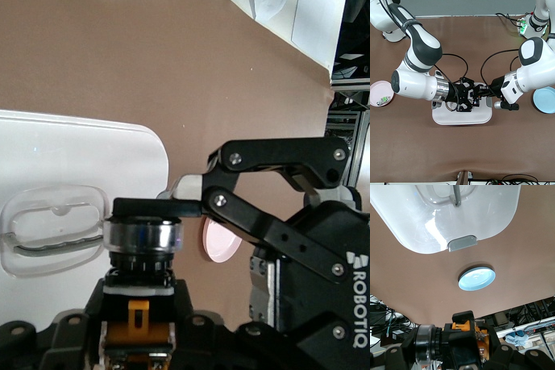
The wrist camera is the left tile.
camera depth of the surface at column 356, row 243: 14.6 centimetres
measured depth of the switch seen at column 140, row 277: 12.8 centimetres
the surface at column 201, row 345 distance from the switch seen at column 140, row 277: 3.9 centimetres
